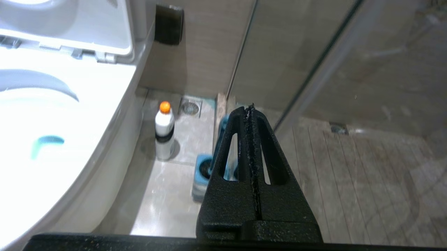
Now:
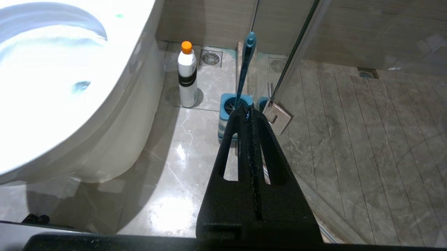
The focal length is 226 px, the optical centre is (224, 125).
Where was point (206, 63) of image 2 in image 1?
[185, 113]
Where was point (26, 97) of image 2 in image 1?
out of view
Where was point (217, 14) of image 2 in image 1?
[199, 68]
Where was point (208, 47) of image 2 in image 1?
[188, 96]
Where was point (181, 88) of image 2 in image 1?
[157, 143]
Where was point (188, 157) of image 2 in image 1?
[159, 215]
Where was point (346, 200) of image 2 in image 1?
out of view
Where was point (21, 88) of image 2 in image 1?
out of view
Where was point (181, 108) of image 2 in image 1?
[156, 161]
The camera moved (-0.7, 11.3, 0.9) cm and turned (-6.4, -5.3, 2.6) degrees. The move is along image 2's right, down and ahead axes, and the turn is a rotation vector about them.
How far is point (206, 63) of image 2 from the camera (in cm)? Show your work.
Match in image 1: (185, 113)
Lens distortion: small
Corrected for the turn = (185, 113) rotated by (6.4, 5.3, -2.6) degrees = (205, 89)
Shift in y = 89 - 63 = 26 px
Pixels from centre = 89 - 125 = -36 px
Depth = (focal length · move down - pixels from centre · move ahead) / shift = (226 · 11.3 - (-36) · 0.9) / 26 = (2553.8 - (-32.4)) / 26 = 2586.2 / 26 = 99.5 cm
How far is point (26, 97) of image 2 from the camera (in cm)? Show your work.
Match in image 1: out of view, so can't triangulate
Estimated depth ≈ 52.9 cm
